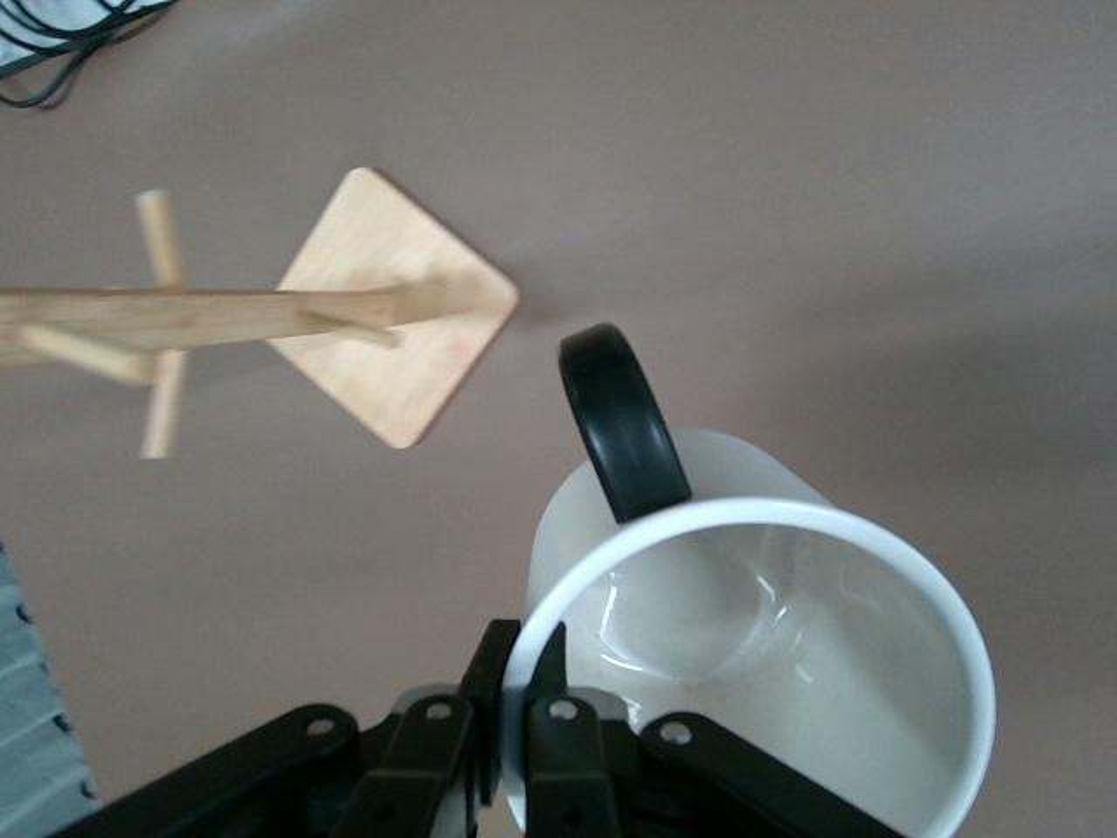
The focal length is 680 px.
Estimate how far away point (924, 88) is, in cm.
42.9
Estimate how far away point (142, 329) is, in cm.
27.9
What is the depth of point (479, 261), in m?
0.499
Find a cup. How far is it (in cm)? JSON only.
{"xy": [711, 589], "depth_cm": 20.2}
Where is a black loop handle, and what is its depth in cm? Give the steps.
Location: (618, 418)
Opposite edges: (585, 330), (654, 510)
Apparent span = √((654 - 585)² + (510 - 330)²) = 193 px
True span ≈ 3.7 cm
Depth = focal length × true span / apparent span = 680 × 3.7 / 193 = 13.0 cm
